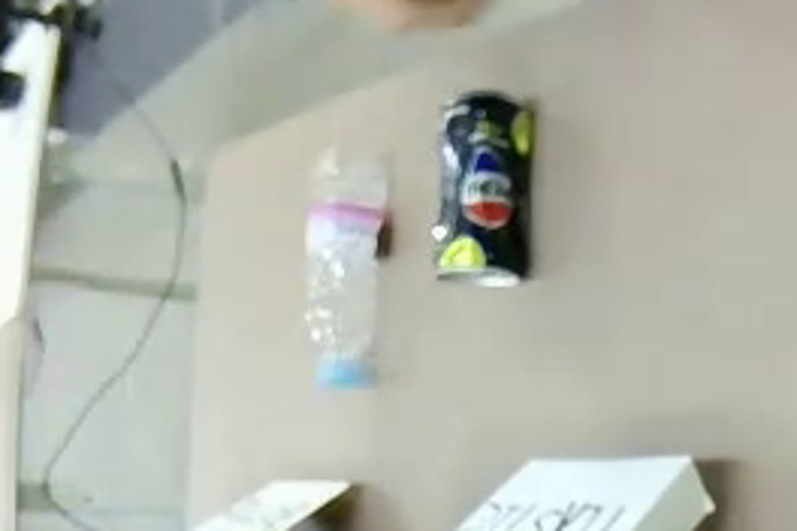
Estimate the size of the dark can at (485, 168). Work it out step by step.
Real span ~ 11.6 cm
Edges: (482, 285), (487, 92)
Span in the image = sqrt((487 - 482)**2 + (285 - 92)**2) = 193 px
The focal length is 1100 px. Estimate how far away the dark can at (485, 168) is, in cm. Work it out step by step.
Distance = focal length * real span / span in the image = 1100 * 11.6 / 193 = 66.1 cm
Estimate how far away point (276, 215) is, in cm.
94.2
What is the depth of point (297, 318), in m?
0.895
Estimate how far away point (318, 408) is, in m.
0.859
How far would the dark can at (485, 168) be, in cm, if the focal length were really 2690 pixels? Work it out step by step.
Distance = focal length * real span / span in the image = 2690 * 11.6 / 193 = 161.7 cm
